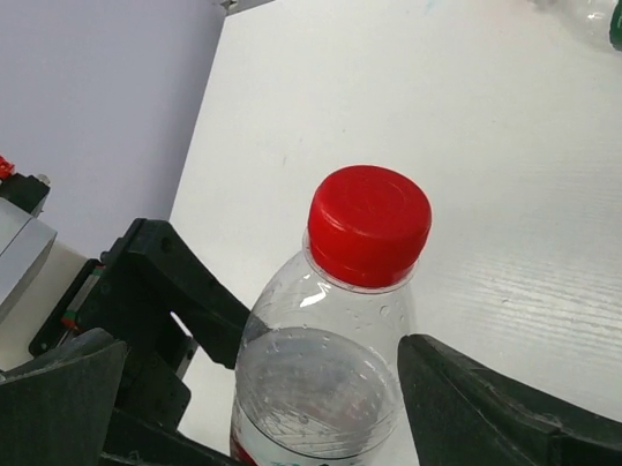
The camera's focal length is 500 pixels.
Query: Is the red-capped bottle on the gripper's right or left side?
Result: right
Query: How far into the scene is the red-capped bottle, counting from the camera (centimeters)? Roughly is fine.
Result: about 12 cm
